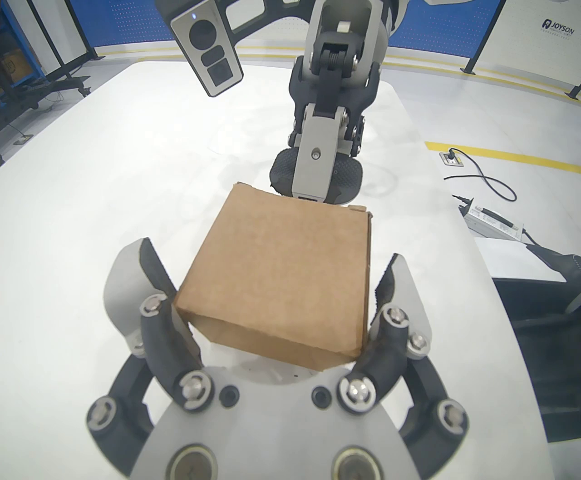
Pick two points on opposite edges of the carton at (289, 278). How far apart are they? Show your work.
Real size ≈ 8.0 cm
Edge pixels: (193, 260), (368, 294)
Apparent size = sqrt((368 - 193)^2 + (294 - 260)^2) = 178 px
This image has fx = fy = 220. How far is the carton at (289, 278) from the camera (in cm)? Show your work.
Distance from the camera = focal length * real size / apparent size = 220 * 8.0 / 178 = 9.9 cm
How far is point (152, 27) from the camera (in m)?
2.207
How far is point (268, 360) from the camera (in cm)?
15.0
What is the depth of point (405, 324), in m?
0.078
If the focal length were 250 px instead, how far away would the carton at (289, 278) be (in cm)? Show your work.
Distance from the camera = focal length * real size / apparent size = 250 * 8.0 / 178 = 11.2 cm
